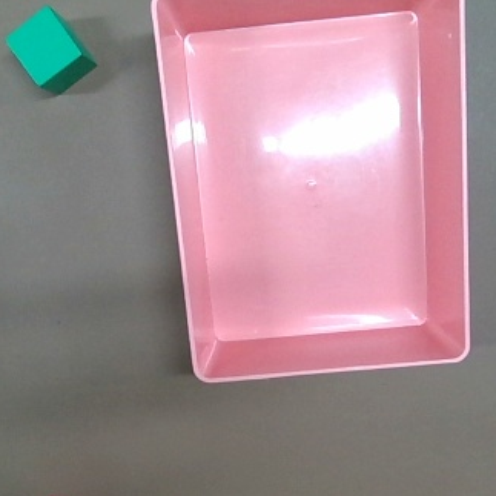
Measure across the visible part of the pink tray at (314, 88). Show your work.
True size: about 24.2 cm
Edges: (174, 185), (463, 159)
Size in the image = sqrt((463 - 174)^2 + (185 - 159)^2) = 290 px
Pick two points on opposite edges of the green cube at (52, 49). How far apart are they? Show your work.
True size: about 5.2 cm
Edges: (27, 69), (74, 33)
Size in the image = sqrt((74 - 27)^2 + (69 - 33)^2) = 59 px
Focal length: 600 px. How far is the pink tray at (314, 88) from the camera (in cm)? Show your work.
Distance = focal length * true size / size in the image = 600 * 24.2 / 290 = 50.1 cm
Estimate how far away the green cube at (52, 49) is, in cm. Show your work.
Distance = focal length * true size / size in the image = 600 * 5.2 / 59 = 52.9 cm
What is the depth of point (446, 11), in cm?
47.7
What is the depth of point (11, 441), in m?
0.65
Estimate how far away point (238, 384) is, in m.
0.62
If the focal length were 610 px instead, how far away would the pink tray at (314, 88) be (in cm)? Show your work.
Distance = focal length * true size / size in the image = 610 * 24.2 / 290 = 50.9 cm
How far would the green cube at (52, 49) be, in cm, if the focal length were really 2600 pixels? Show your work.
Distance = focal length * true size / size in the image = 2600 * 5.2 / 59 = 229.2 cm
